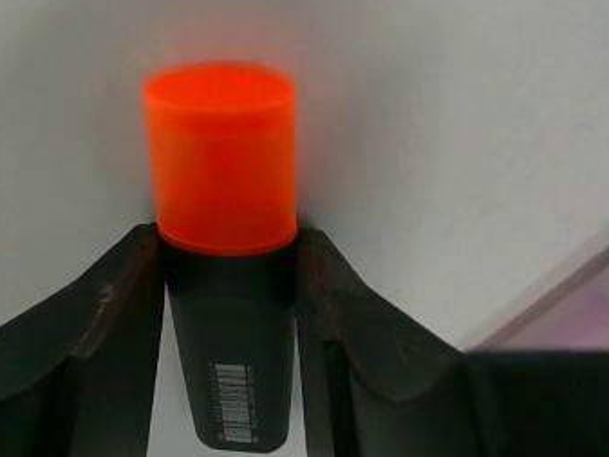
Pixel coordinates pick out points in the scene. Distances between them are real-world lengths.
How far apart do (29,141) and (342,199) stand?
0.064 meters

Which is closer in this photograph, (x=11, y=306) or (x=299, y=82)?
(x=299, y=82)

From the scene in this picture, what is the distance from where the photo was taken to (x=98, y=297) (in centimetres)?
10.2

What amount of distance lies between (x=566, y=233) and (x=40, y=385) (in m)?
0.113

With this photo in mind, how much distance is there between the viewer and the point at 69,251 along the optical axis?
157mm

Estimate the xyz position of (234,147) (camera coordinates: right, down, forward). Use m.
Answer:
(-0.012, -0.014, 0.117)

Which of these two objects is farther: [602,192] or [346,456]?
[602,192]

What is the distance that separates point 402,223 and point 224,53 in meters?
0.052

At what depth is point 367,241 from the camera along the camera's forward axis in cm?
15.2

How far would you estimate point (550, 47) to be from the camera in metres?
0.122

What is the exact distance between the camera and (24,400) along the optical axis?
0.214ft

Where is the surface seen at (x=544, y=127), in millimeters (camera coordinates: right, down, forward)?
(44, -19, 132)

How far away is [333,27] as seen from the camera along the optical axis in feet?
0.395

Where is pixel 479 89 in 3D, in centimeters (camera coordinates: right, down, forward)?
(3.1, -2.5, 12.8)

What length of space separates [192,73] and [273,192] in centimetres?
2.6

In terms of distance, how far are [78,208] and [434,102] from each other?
77 millimetres

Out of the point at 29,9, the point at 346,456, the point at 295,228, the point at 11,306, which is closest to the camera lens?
the point at 346,456

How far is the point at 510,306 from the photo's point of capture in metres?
0.163

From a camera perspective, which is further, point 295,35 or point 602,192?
point 602,192

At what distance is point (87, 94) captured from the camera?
0.426 ft

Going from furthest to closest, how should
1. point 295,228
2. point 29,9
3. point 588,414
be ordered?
point 295,228 → point 29,9 → point 588,414

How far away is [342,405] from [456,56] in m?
0.068

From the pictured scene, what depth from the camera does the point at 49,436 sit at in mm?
74
